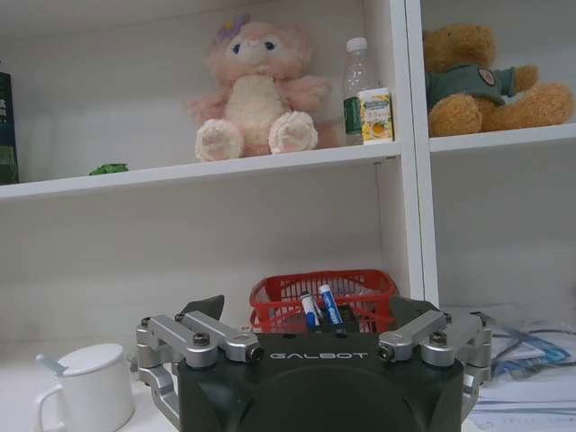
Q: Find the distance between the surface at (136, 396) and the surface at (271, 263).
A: ~34.1 cm.
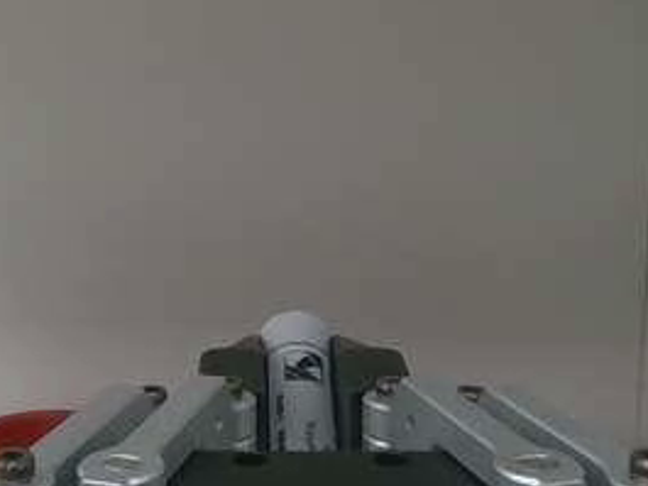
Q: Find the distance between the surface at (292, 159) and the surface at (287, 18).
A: ~5.3 cm.
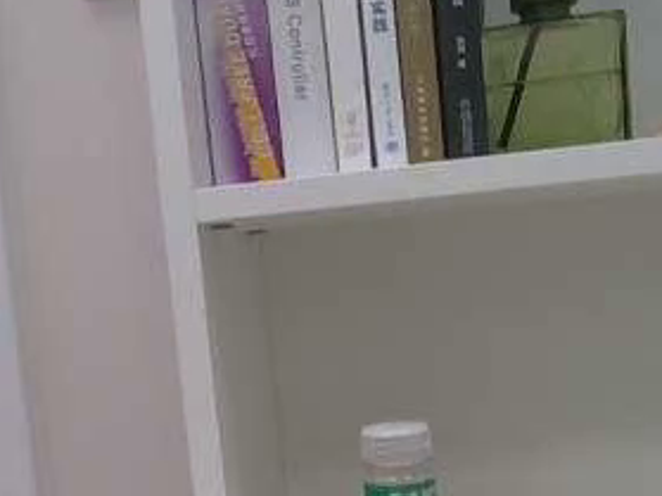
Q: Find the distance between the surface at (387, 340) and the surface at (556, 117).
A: ~22.0 cm.
